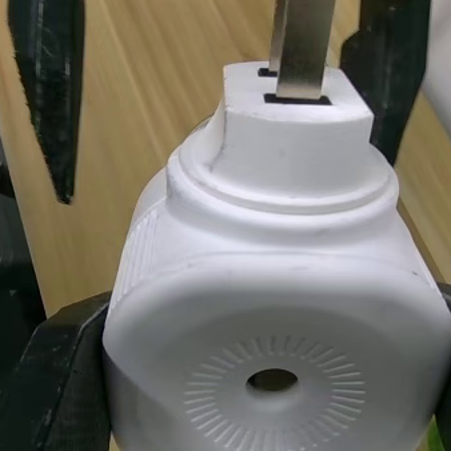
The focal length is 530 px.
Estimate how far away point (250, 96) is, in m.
0.077
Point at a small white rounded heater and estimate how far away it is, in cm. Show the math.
Location: (280, 328)
Opposite edges: (118, 275), (434, 282)
Size in the image = √((434 − 118)² + (282 − 275)²) = 316 px
Actual size ≈ 4.8 cm
Distance = focal length × actual size / size in the image = 530 × 4.8 / 316 = 8.1 cm
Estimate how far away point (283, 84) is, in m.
0.078
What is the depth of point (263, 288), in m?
0.071
